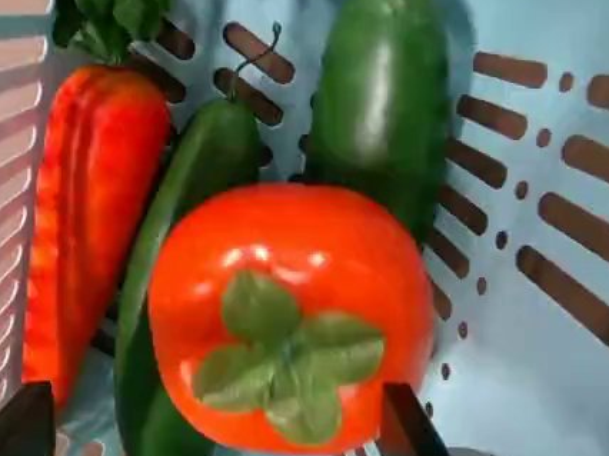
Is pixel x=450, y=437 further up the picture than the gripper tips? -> no
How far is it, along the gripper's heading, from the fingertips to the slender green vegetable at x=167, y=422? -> around 0.04m
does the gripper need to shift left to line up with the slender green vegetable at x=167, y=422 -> yes
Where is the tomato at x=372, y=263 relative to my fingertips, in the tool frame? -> right 0.04m, then up 0.03m, then forward 0.01m
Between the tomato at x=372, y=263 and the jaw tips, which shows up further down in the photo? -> the jaw tips
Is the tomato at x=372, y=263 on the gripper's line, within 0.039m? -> no
